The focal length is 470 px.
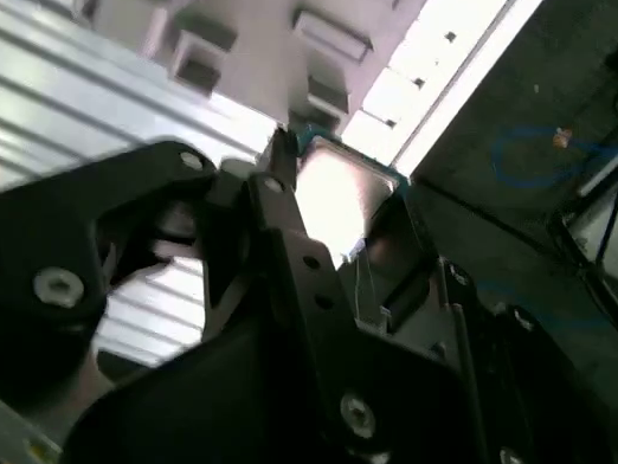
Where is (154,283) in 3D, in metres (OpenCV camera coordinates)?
(-0.167, 0.055, 0.507)

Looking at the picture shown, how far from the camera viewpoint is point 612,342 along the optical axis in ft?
5.982

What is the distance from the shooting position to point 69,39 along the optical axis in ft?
1.155

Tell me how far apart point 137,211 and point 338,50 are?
0.279 meters

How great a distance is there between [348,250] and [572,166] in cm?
142.3

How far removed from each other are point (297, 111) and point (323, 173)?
0.243 meters

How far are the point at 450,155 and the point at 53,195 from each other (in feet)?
4.473

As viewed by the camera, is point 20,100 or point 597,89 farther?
point 597,89

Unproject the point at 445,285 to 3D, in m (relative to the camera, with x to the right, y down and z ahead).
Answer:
(0.033, 0.013, 0.114)

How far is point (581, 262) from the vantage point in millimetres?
1133

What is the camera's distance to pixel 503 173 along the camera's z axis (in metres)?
1.380

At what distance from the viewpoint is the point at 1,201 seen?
7.3cm

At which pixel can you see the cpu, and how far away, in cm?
(339,199), 15.1 cm

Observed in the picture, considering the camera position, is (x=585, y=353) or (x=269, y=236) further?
(x=585, y=353)

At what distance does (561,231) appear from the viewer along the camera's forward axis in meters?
1.269

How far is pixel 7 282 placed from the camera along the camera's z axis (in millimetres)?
62

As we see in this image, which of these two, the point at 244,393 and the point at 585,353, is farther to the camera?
the point at 585,353

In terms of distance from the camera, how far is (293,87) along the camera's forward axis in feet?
1.187
